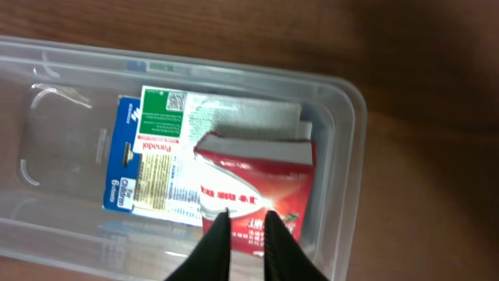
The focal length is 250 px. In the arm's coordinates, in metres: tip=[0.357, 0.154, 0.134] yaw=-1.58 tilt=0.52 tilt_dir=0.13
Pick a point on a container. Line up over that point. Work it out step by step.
Container: pixel (65, 81)
Going straight down, the gripper lands at: (255, 206)
Error right in the picture ≈ -0.202 m
Error up in the picture ≈ 0.109 m
Picture right, in the arm's axes = (cos(yaw), sin(yaw)) = (cos(-1.58), sin(-1.58)) = (-0.009, -1.000)
Picture up, in the arm's axes = (-sin(yaw), cos(yaw)) = (1.000, -0.009)
Move = error right · picture right + error up · picture up = -0.202 · (-0.009, -1.000) + 0.109 · (1.000, -0.009) = (0.111, 0.201) m
Target = tip + move = (0.357, 0.154) + (0.111, 0.201) = (0.468, 0.355) m
Length of the move = √(0.111² + 0.201²) = 0.230 m
Already lined up (within 0.02 m)? 0.230 ≥ 0.02, so no
